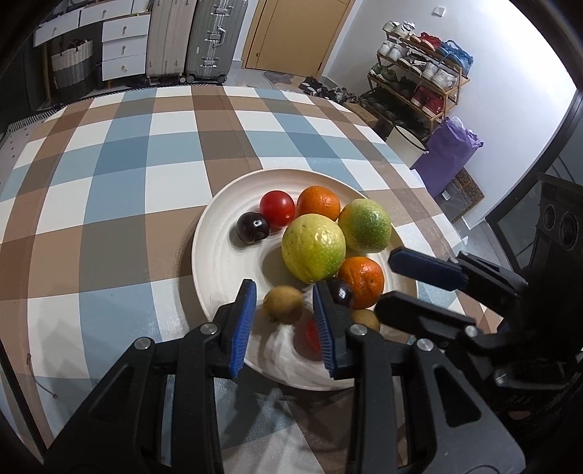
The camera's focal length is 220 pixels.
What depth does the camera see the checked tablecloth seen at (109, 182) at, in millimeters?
about 186 millimeters
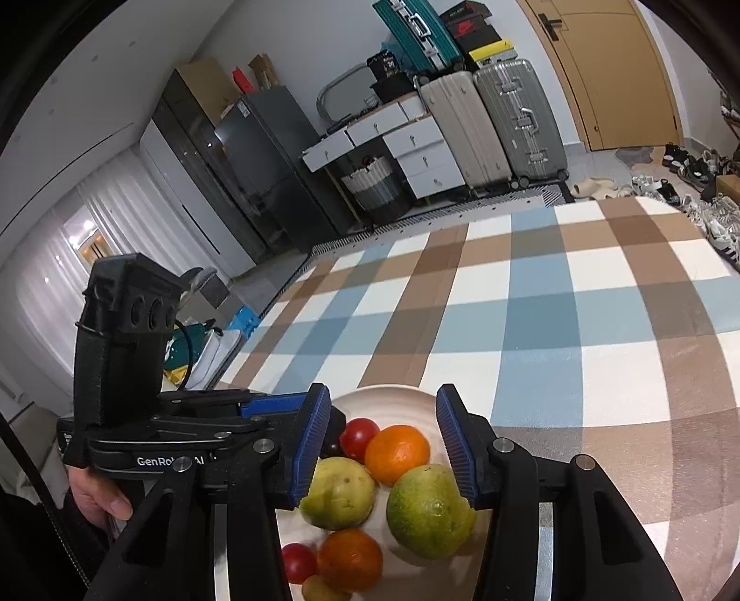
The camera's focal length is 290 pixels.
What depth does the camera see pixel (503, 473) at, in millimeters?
about 61 millimeters
